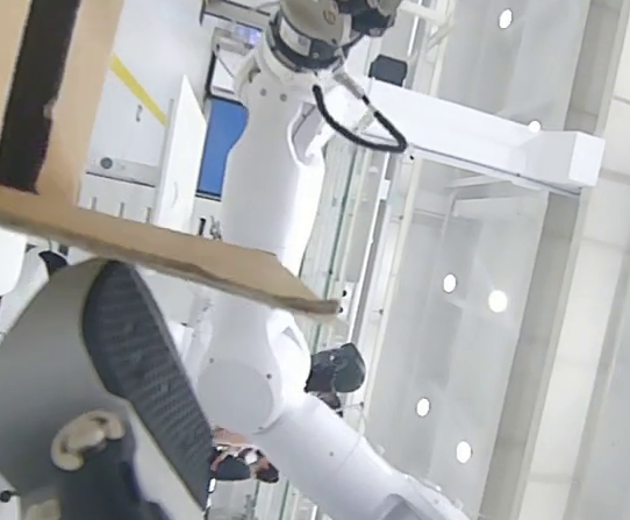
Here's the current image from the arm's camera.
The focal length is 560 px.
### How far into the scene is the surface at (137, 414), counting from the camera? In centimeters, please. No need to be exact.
10 cm.

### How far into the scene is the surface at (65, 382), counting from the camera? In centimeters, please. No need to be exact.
9 cm.

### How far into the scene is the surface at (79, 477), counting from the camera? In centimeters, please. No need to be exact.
8 cm.

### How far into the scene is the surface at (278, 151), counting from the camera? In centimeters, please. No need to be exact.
54 cm.

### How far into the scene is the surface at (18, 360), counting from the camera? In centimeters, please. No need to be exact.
9 cm.

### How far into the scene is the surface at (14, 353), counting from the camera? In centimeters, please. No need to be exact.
9 cm.

